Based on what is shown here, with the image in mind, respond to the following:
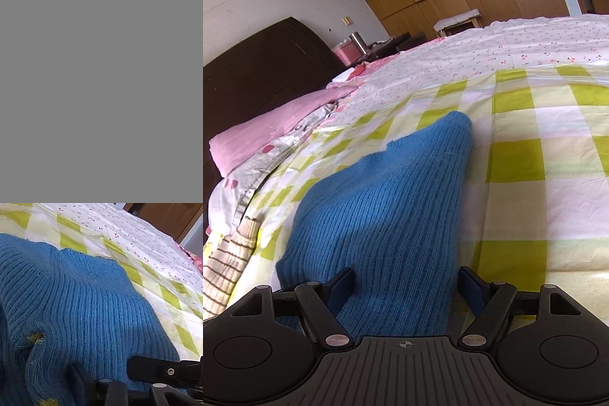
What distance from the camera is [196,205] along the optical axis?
9.477ft

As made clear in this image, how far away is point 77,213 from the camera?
597 mm

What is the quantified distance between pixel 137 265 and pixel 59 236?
8.40 inches

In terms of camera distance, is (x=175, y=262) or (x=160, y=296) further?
(x=175, y=262)

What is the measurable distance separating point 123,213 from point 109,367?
1003 millimetres

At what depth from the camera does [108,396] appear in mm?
89

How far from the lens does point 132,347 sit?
0.197 meters

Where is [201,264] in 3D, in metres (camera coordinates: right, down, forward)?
(0.614, -0.234, 1.407)

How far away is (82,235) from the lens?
484 mm

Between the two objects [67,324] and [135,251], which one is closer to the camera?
[67,324]

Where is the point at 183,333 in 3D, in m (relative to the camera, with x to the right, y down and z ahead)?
(0.149, 0.050, 0.430)

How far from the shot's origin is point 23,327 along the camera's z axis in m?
0.160

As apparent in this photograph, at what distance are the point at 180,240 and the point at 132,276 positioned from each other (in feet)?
10.029

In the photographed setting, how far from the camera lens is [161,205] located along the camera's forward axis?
8.928 feet

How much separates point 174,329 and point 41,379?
1.031ft

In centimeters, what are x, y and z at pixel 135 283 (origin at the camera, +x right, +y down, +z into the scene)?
(6.1, -3.7, 43.5)

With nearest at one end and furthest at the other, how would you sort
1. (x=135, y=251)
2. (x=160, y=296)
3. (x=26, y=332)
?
(x=26, y=332) < (x=160, y=296) < (x=135, y=251)

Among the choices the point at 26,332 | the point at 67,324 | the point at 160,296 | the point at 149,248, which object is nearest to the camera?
the point at 26,332

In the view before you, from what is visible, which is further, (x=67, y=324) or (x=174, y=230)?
(x=174, y=230)

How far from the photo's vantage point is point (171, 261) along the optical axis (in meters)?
0.838

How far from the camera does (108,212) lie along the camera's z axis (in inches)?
33.42

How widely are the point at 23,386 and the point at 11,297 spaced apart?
6.3cm

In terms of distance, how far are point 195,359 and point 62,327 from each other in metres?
0.289
